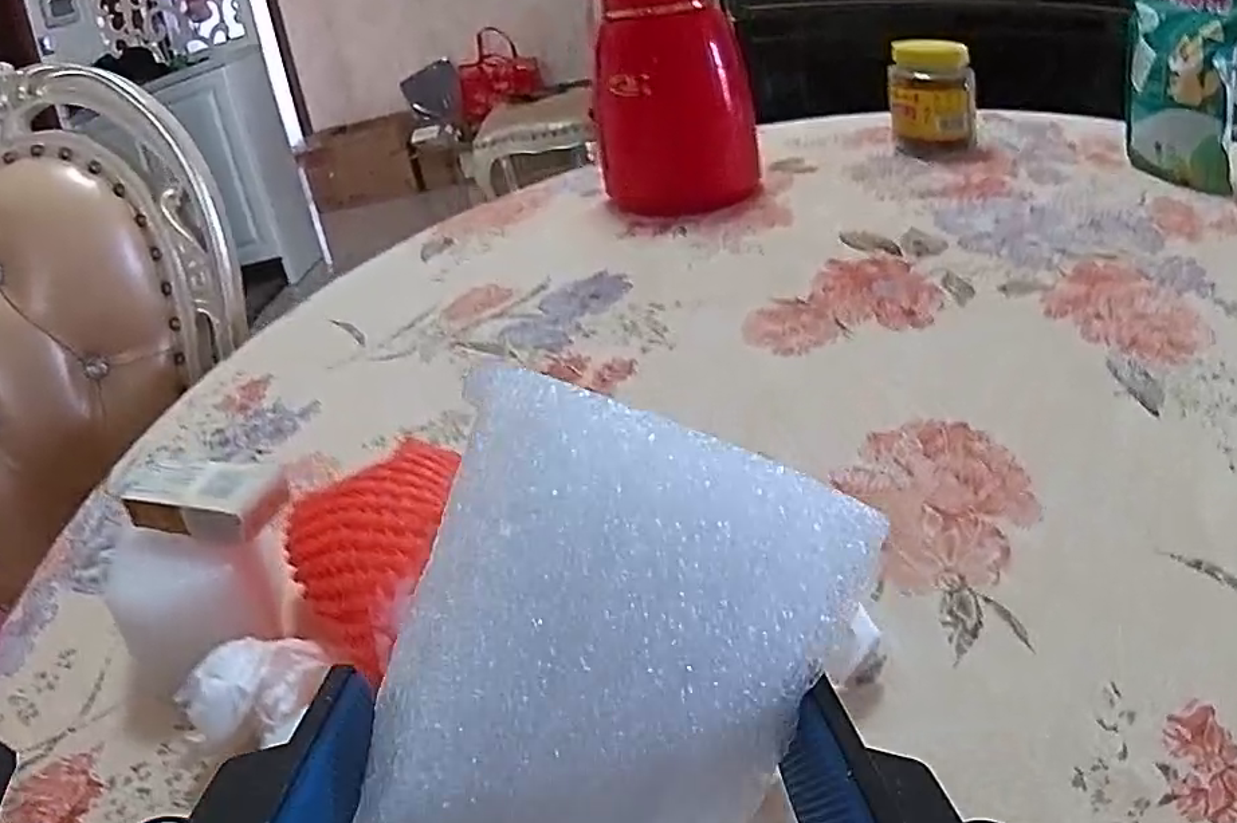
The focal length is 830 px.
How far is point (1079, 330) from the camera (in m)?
0.410
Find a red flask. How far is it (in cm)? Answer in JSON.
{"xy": [670, 74], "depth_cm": 59.3}
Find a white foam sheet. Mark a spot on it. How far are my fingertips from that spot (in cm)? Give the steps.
Where the fingertips would meet: at (581, 707), depth ≈ 12.9 cm
White foam sheet: at (632, 601), depth ≈ 10.1 cm
Forward = object depth - fingertip depth = 10.1 - 12.9 = -2.8 cm
Right of the fingertips ≈ 0.6 cm
Down from the fingertips ≈ -2.2 cm
Straight-line distance = sqrt(forward^2 + right^2 + down^2) = sqrt((-2.8)^2 + 0.6^2 + (-2.2)^2) = 3.6 cm
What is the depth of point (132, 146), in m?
0.591
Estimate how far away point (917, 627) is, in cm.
27.0
